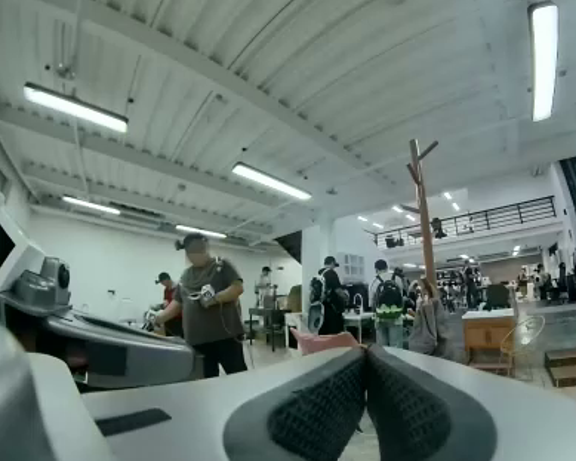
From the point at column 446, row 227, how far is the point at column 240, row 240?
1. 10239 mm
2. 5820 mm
2
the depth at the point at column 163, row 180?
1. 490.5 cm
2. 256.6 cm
1
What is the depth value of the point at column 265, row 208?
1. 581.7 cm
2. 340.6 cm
1
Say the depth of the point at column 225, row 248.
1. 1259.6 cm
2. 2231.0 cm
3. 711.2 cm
3
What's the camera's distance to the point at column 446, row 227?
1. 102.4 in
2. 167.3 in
2
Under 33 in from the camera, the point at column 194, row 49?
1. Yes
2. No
2
